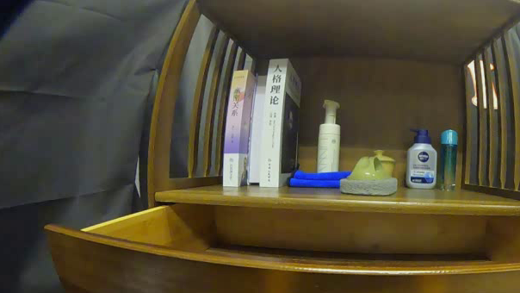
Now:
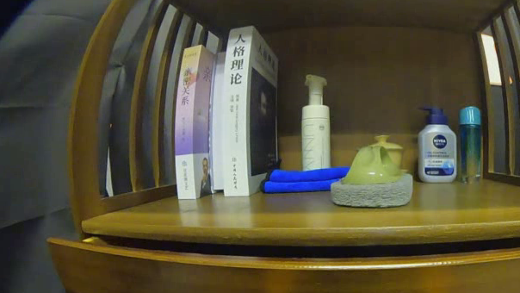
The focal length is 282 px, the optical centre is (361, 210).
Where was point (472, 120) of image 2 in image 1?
[450, 140]
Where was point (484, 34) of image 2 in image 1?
[468, 67]
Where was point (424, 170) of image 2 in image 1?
[410, 178]
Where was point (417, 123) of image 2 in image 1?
[407, 141]
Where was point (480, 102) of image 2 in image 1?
[461, 124]
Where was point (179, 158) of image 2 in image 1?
[227, 155]
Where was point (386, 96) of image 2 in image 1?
[386, 118]
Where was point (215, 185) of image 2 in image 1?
[251, 179]
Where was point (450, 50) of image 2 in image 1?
[440, 80]
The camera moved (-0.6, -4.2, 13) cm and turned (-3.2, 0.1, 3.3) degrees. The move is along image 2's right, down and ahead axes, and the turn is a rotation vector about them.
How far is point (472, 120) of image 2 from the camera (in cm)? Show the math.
Match in image 1: (450, 140)
Lens distortion: too large to triangulate
Estimated depth ≈ 40.2 cm
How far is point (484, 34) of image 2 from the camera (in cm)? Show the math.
Match in image 1: (468, 67)
Lens distortion: too large to triangulate
Estimated depth ≈ 41.0 cm
